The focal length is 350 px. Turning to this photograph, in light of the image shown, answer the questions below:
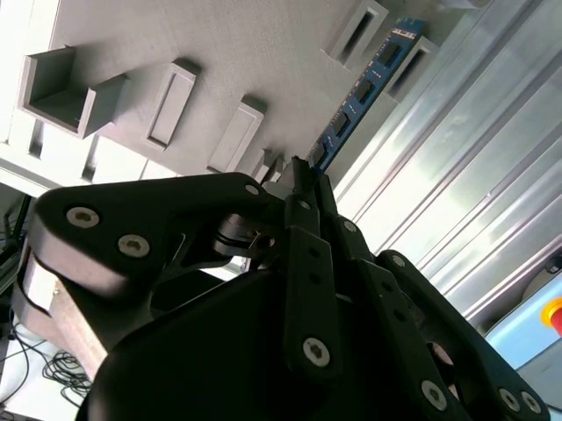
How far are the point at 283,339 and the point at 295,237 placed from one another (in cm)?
3.6

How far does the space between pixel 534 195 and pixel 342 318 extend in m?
0.255

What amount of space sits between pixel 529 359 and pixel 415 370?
1.064 feet

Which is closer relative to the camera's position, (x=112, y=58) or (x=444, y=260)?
(x=112, y=58)

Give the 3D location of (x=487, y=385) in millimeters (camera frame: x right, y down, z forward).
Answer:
(50, 43, 83)

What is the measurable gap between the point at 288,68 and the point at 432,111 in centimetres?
10.2

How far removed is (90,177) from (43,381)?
184.0cm

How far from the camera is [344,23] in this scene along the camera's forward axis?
0.633 feet

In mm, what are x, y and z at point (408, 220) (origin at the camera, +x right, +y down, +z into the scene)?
(104, 10, 279)

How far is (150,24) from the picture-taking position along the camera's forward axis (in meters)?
0.205

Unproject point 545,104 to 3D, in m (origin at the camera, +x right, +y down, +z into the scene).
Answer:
(0.178, -0.069, 0.230)

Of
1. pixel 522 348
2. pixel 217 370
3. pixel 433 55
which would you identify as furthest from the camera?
pixel 522 348

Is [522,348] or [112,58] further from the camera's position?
[522,348]

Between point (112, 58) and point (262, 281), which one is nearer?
point (262, 281)

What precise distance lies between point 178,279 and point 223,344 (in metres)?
0.035

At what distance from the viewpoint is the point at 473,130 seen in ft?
0.788

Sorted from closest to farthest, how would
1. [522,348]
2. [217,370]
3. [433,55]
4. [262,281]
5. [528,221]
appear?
[217,370], [262,281], [433,55], [528,221], [522,348]

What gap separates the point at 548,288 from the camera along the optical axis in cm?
27.1

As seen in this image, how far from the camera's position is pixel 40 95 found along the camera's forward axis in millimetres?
202

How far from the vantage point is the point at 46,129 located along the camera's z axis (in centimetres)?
25.0

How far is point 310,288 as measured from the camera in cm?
8.1

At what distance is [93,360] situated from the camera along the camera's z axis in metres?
0.065

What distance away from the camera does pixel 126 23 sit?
20.5 centimetres
